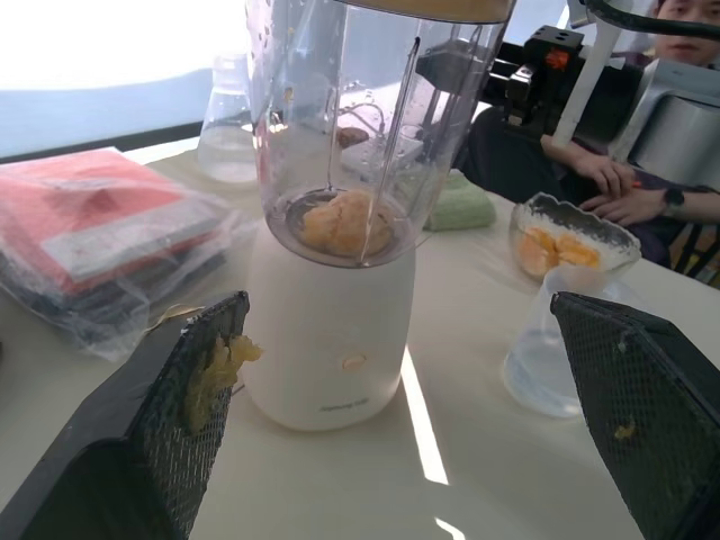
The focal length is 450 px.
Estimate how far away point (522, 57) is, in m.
0.281
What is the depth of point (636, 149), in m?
0.269
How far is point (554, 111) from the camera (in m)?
0.282
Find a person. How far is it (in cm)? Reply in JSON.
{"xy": [637, 207], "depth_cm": 97.8}
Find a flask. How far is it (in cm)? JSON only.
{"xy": [231, 135], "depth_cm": 61.2}
